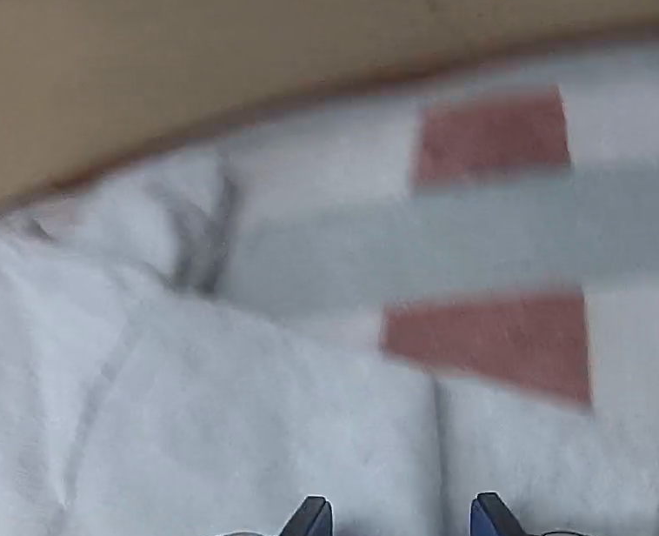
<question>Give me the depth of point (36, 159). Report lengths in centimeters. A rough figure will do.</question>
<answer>44 cm.</answer>
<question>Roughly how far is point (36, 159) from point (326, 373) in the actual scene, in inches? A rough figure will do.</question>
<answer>Around 13 in.</answer>
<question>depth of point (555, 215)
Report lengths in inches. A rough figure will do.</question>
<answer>Somewhere near 9 in.</answer>
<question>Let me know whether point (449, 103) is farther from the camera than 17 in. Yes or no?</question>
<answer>no</answer>
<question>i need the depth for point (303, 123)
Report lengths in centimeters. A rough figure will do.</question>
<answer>Maybe 36 cm.</answer>
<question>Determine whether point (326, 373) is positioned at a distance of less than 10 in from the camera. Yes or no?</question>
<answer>yes</answer>
